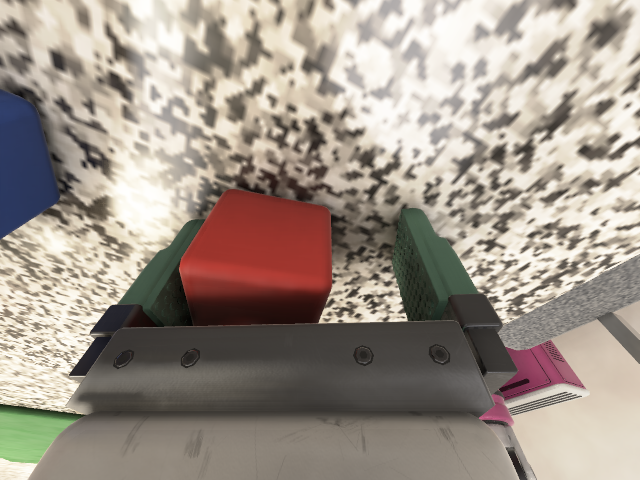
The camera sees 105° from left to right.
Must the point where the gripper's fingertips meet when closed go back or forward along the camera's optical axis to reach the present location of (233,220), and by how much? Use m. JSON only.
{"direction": "back", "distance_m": 0.040}

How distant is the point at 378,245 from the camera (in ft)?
0.432

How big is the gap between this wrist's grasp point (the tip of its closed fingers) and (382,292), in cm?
6.4

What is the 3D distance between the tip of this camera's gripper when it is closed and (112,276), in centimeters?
12.7

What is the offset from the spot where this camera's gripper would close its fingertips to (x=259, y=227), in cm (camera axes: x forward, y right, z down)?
(-4.0, -1.5, -0.6)

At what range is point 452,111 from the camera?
0.290 feet

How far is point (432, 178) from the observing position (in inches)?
4.16

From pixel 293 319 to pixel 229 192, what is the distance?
0.194ft

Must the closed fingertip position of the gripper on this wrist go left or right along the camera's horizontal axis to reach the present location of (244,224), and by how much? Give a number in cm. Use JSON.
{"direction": "left", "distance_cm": 2.0}

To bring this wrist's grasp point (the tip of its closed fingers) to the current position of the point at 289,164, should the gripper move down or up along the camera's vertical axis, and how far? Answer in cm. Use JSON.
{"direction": "up", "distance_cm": 3.3}

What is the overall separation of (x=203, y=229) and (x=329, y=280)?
0.047m

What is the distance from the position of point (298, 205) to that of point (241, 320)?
52mm

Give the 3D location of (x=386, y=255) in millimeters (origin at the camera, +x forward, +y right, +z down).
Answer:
(137, 37, 9)

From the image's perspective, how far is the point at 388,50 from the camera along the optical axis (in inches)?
3.05

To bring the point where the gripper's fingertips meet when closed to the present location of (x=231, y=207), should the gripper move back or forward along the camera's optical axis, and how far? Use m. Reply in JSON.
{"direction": "back", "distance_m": 0.034}

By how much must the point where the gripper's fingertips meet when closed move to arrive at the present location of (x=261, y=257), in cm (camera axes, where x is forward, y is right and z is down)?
(-5.1, -1.2, 0.5)

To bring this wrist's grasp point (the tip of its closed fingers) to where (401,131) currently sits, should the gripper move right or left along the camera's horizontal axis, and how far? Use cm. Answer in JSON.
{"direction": "right", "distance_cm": 3.9}

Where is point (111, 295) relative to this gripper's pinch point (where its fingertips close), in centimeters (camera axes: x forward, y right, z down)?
(3.6, -13.5, 3.7)

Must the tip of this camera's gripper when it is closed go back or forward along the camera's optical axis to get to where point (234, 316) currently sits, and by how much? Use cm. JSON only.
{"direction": "back", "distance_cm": 4.2}

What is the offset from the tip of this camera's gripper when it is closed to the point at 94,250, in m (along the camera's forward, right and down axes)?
(0.008, -0.121, 0.005)
